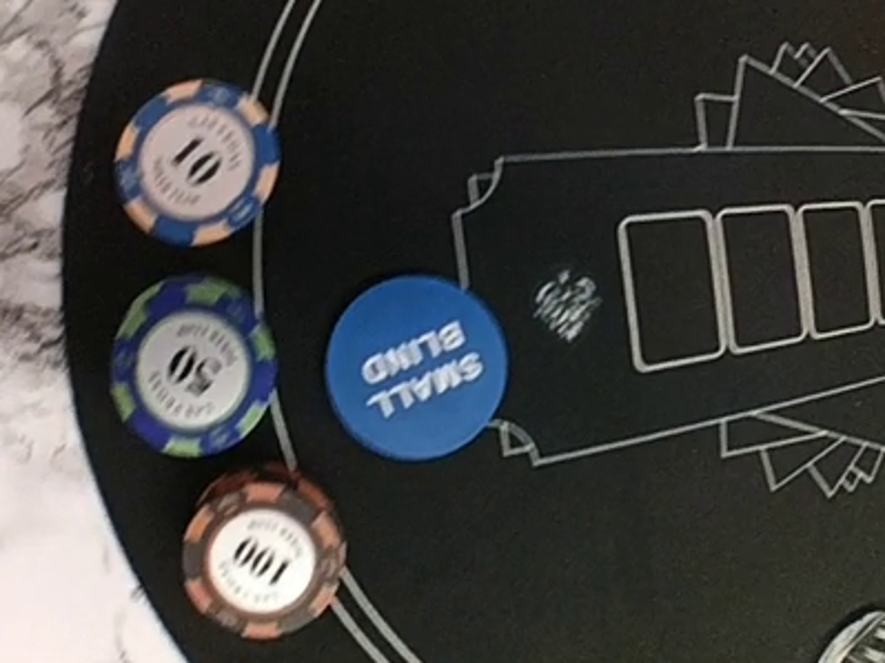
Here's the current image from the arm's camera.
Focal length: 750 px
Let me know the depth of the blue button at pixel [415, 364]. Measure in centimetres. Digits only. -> 19.6
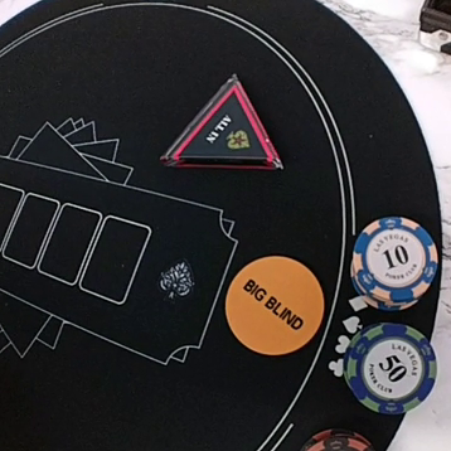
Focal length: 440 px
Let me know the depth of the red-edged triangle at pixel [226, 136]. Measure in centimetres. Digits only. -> 23.7
